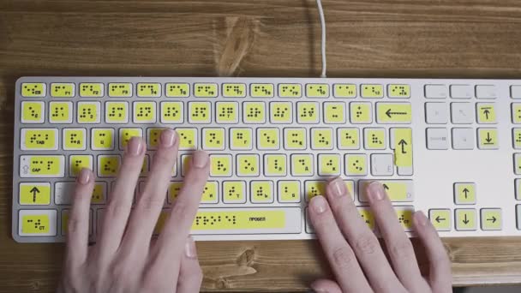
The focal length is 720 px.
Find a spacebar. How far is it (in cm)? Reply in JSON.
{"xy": [248, 221], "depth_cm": 50.6}
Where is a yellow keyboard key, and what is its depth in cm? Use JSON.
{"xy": [42, 166], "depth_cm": 50.1}
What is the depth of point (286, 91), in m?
0.515
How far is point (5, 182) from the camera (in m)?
0.516
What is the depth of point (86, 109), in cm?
50.7
